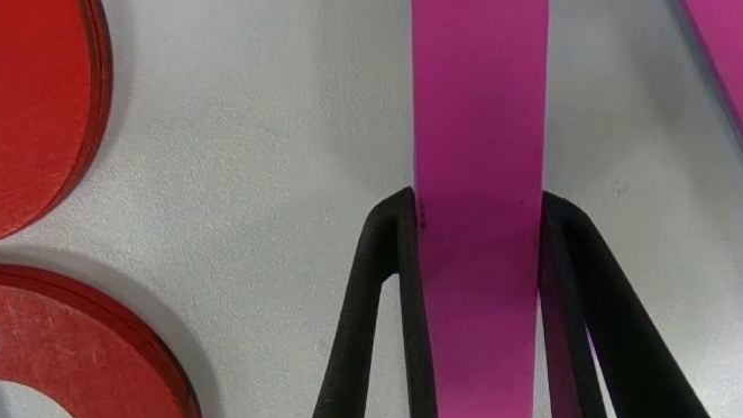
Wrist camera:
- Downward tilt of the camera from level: 74°
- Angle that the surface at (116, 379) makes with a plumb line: 88°
